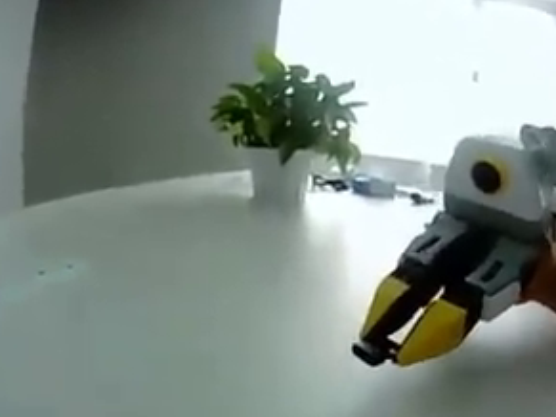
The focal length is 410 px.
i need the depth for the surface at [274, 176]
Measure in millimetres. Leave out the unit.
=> 948
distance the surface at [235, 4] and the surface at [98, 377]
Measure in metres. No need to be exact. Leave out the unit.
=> 2.71
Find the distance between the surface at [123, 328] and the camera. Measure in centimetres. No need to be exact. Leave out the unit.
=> 30
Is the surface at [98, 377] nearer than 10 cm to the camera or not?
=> No.
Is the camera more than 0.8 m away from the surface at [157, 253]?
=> No.
